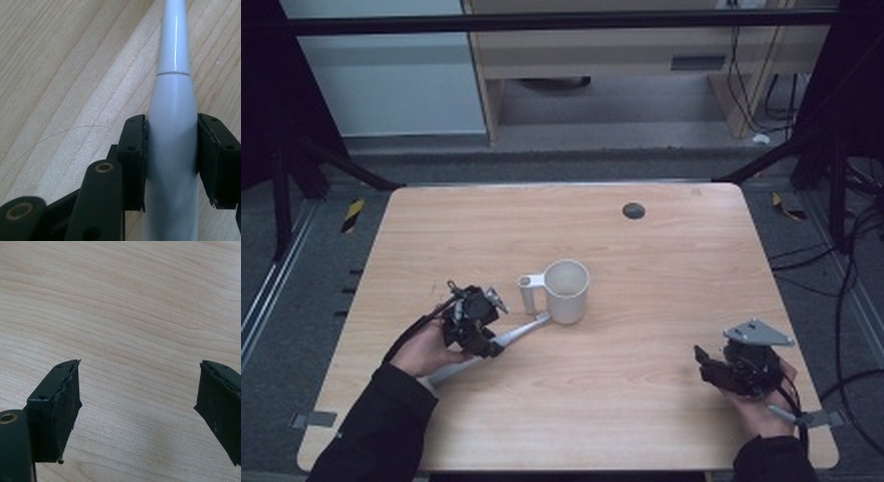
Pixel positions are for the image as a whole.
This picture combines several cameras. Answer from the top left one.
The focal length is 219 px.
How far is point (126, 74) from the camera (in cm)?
11.2
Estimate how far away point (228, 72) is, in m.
0.114
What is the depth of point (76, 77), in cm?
11.2
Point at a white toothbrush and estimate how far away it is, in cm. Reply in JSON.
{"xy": [173, 136], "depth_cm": 8.7}
